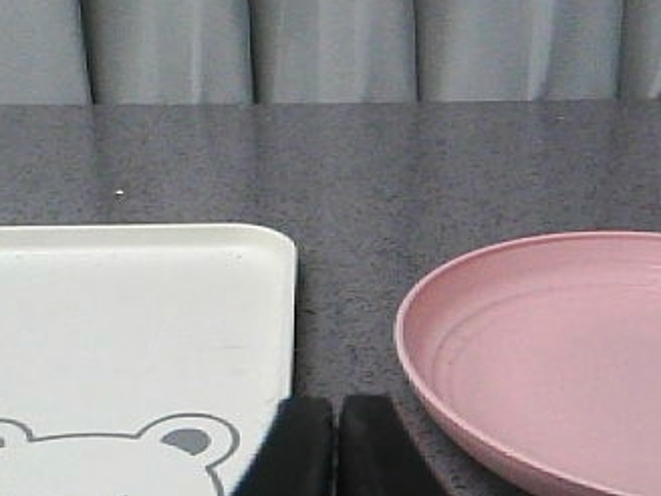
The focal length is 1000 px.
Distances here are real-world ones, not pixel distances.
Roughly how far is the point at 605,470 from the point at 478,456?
0.147 feet

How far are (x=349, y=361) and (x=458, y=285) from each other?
56 mm

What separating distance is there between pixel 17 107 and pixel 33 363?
0.43 meters

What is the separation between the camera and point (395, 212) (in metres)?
0.55

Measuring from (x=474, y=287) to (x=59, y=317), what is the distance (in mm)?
177

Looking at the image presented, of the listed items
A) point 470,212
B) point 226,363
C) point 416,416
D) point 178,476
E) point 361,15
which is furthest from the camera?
point 361,15

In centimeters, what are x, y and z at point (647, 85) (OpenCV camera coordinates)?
(24.7, -12.6, 77.4)

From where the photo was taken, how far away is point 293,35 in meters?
0.78

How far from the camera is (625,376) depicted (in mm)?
374

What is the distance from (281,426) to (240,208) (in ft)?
1.50

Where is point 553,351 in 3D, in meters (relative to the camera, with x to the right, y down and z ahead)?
(0.086, 0.040, 0.389)

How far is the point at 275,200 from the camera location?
575mm

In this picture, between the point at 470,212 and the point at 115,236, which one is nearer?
the point at 115,236

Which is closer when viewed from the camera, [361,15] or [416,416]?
[416,416]

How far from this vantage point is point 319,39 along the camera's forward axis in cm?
77.6

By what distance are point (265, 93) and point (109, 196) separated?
237mm

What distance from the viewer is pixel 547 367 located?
14.89 inches

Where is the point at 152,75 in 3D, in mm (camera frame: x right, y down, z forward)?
(-140, -136, 784)

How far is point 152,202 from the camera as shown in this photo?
574mm

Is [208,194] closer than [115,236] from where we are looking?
No

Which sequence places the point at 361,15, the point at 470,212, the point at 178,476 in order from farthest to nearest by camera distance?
1. the point at 361,15
2. the point at 470,212
3. the point at 178,476

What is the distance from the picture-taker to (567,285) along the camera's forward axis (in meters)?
0.43

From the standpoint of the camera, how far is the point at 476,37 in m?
0.77
